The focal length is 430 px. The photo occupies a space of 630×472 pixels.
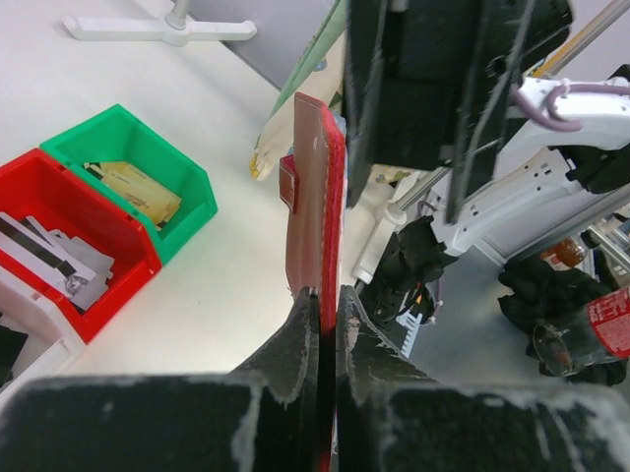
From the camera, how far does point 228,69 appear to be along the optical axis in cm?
82.2

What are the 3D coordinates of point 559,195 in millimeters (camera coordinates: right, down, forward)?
(312, -52, 526)

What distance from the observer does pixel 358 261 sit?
0.720m

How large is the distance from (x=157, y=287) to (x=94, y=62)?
38.7cm

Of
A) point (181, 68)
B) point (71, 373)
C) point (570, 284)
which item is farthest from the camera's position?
point (570, 284)

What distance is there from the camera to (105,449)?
31 mm

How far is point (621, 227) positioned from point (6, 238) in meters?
1.560

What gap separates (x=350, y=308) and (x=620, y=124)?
1.430 feet

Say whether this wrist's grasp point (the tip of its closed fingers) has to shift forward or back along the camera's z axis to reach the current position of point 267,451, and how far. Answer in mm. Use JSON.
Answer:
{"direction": "back", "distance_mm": 109}

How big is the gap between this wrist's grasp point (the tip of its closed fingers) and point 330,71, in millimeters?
369

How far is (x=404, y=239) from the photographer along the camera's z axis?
0.655m

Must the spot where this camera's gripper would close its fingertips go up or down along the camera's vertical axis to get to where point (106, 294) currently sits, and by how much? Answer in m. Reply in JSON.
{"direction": "down", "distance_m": 0.043}

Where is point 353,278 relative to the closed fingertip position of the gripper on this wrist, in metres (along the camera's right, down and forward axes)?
(0.059, 0.051, 0.547)

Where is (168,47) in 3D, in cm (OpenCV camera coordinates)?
(-26.0, -33.7, 77.1)

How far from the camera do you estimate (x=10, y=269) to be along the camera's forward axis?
1.291 ft

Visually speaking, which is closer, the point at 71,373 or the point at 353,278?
the point at 71,373

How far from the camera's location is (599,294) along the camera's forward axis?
84.8cm

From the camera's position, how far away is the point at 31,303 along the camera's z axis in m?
0.393

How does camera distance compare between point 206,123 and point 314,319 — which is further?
point 206,123

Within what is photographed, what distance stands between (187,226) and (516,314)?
2.125 feet

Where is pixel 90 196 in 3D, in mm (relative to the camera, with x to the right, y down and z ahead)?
(-243, -43, 471)

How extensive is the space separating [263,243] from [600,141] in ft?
1.471

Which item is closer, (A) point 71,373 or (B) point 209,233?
(A) point 71,373

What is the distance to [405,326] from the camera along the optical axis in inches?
27.52

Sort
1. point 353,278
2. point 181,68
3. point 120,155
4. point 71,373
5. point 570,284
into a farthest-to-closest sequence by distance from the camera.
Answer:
1. point 570,284
2. point 181,68
3. point 353,278
4. point 120,155
5. point 71,373

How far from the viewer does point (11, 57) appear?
60.2 centimetres

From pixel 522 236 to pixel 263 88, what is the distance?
631 millimetres
